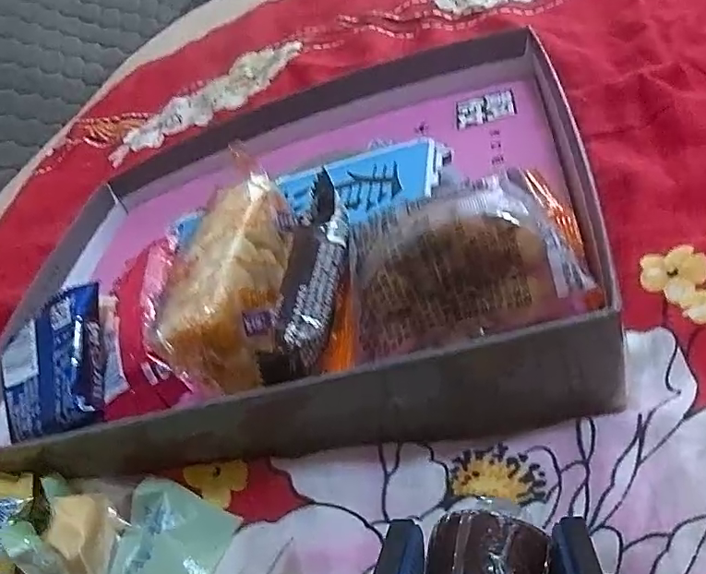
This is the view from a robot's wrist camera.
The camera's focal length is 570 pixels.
The camera is separated from point (564, 365) by 5.1 in.
The depth of point (459, 292) is 6.1 in.
The estimated depth of point (489, 348) from the camera is 5.1 in.
The segment joining point (376, 268) and point (489, 348) has a length of 1.9 in.
Comparing point (376, 268) and point (356, 102), the more distant object is point (356, 102).
Weighing point (554, 123) against point (400, 77) for camera distance, the nearer is point (554, 123).
The 3D distance between point (564, 365) and point (400, 77) comes to 9.1 in.
